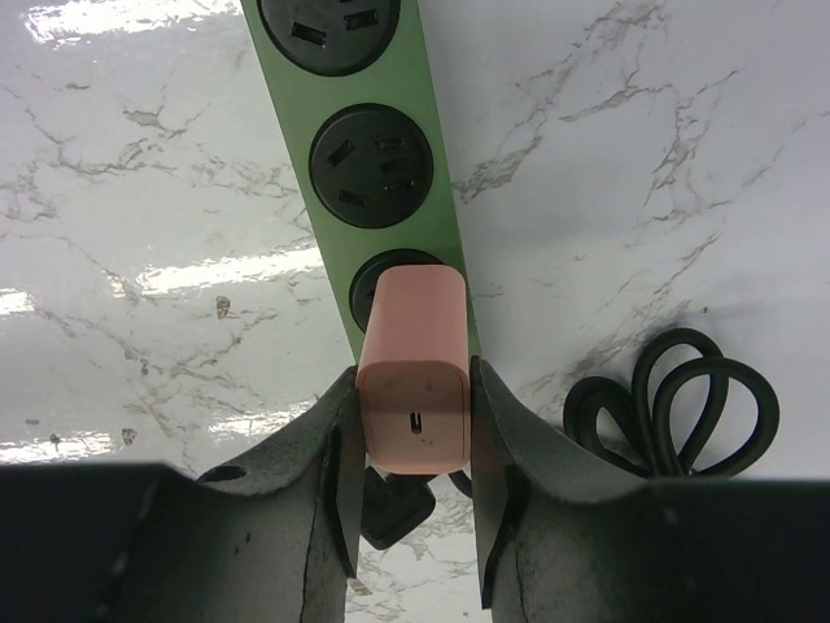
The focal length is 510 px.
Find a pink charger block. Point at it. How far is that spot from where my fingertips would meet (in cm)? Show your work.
Where the fingertips would meet: at (417, 377), depth ~ 14.9 cm
Pink charger block: at (415, 352), depth ~ 12.2 cm
Ahead = object depth - fingertip depth = 12.2 - 14.9 = -2.7 cm
Right of the fingertips ~ 0.0 cm
Down from the fingertips ~ -0.9 cm
Distance = sqrt(ahead**2 + right**2 + down**2) = sqrt((-2.7)**2 + 0.0**2 + (-0.9)**2) = 2.8 cm
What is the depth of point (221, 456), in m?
0.239
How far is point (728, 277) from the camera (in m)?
0.206
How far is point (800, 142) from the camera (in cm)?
18.1
